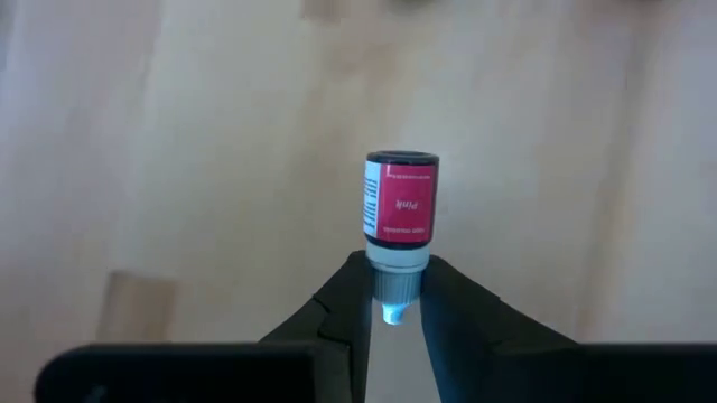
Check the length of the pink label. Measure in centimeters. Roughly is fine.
2
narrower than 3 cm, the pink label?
yes
